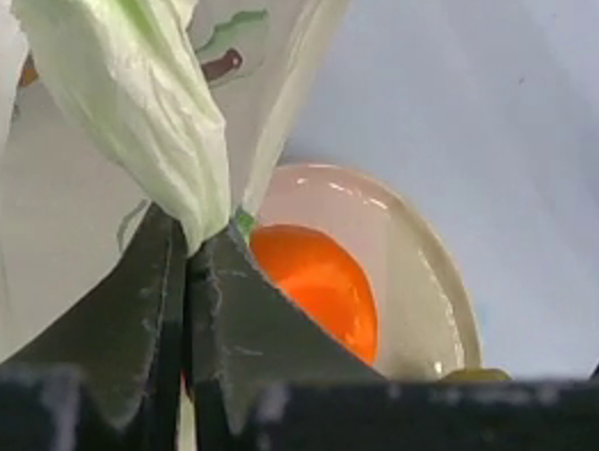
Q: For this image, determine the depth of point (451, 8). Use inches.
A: around 20.6 in
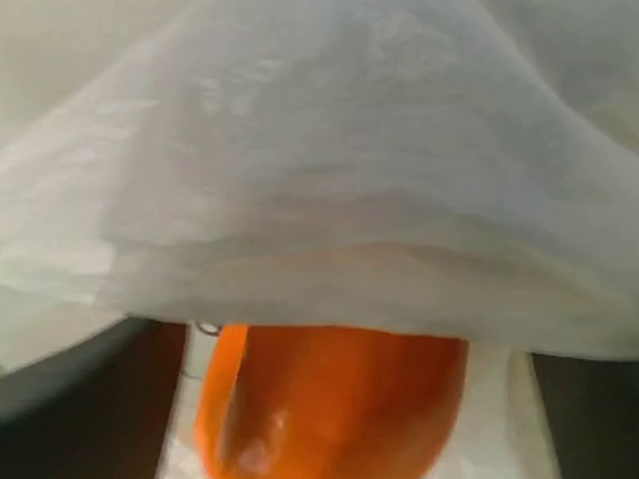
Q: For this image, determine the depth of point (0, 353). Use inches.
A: around 8.0 in
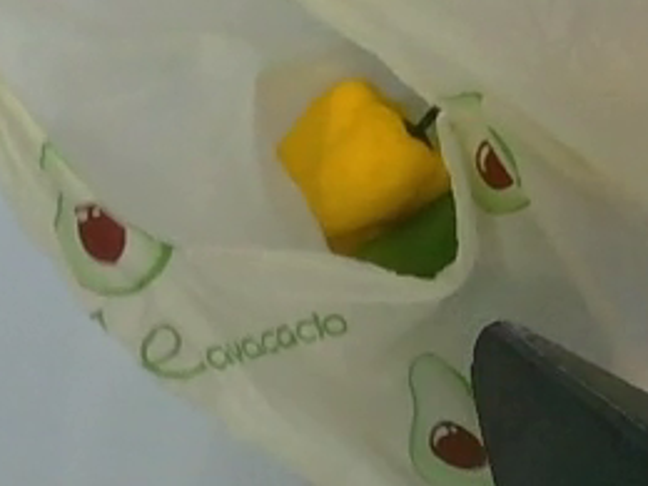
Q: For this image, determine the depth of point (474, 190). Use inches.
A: around 16.0 in
